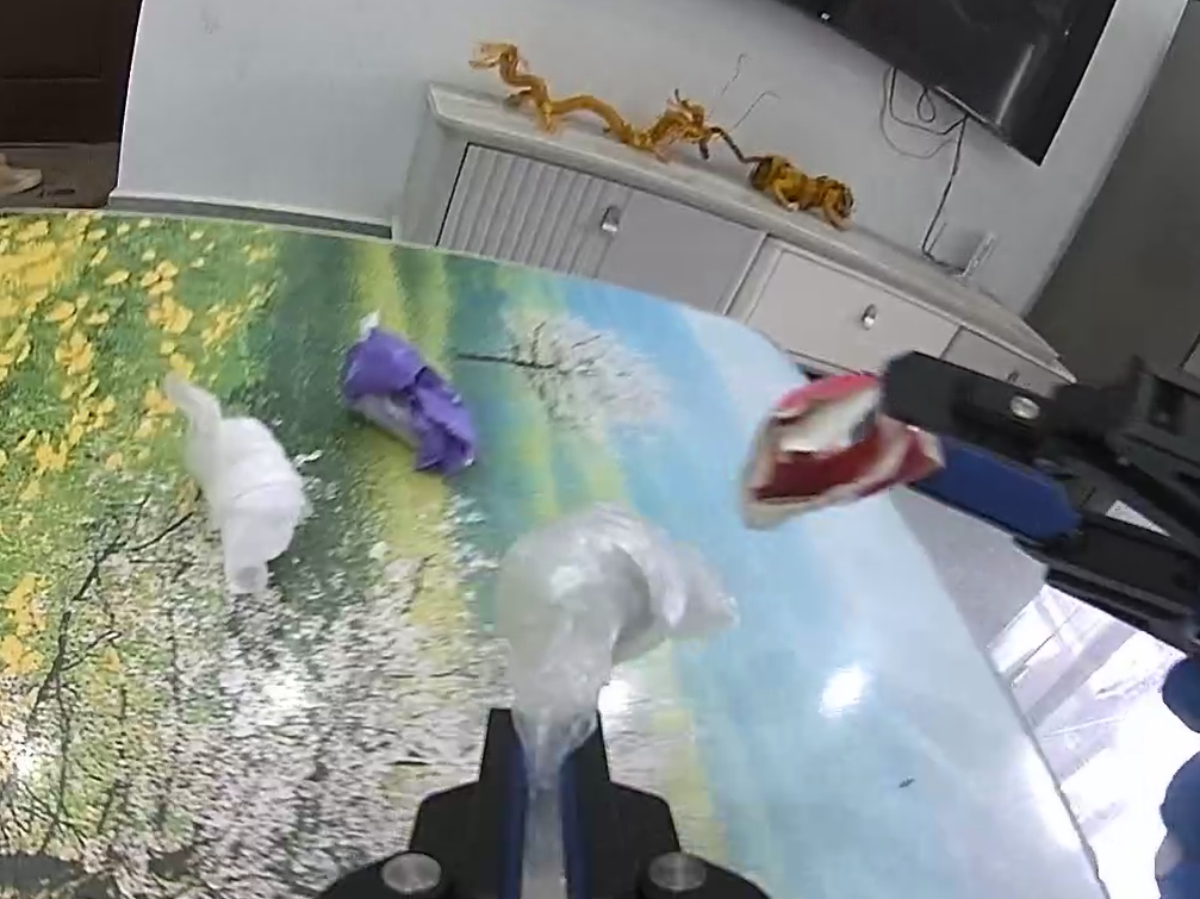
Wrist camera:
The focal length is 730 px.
In this photo, of the purple scrap and the white tissue located at (254, 491), the one closer to the camera is the white tissue.
To fit around the purple scrap, the fingers should spread 1.1 inches.
The white tissue located at (254, 491) and the purple scrap located at (392, 382) are 3.3 inches apart.
Taking its longest dimension, the purple scrap measures about 2.6 inches.
